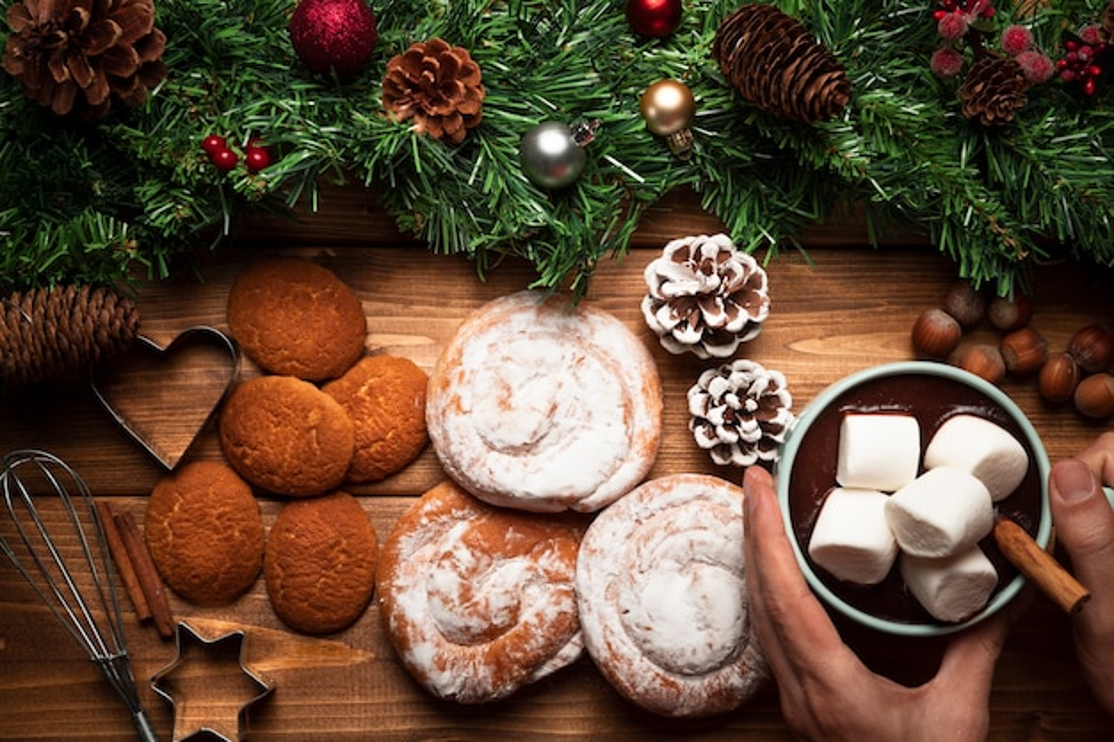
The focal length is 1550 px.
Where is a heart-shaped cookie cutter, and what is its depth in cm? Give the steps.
Pixel: (168, 388)
Endpoints: (116, 422), (237, 346)
Size in pixels = √((237 - 116)² + (422 - 346)²) = 143 px
Physical size ≈ 5.7 cm
Depth = focal length · physical size / size in pixels = 1550 · 5.7 / 143 = 61.8 cm
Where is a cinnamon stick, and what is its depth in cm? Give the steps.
Pixel: (146, 575)
Endpoints: (121, 513), (171, 636)
Size in pixels = √((171 - 121)² + (636 - 513)²) = 133 px
Physical size ≈ 5.3 cm
Depth = focal length · physical size / size in pixels = 1550 · 5.3 / 133 = 61.8 cm
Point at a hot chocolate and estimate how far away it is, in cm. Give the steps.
Pixel: (929, 419)
Endpoints: (814, 572), (977, 390)
Size in pixels = √((977 - 814)² + (572 - 390)²) = 244 px
Physical size ≈ 9.1 cm
Depth = focal length · physical size / size in pixels = 1550 · 9.1 / 244 = 57.8 cm
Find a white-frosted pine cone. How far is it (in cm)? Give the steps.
Pixel: (705, 296)
Endpoints: (646, 285), (769, 310)
Size in pixels = √((769 - 646)² + (310 - 285)²) = 126 px
Physical size ≈ 4.8 cm
Depth = focal length · physical size / size in pixels = 1550 · 4.8 / 126 = 59.0 cm
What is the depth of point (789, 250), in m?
0.63
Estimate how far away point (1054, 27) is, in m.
0.58
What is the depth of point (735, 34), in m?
0.57
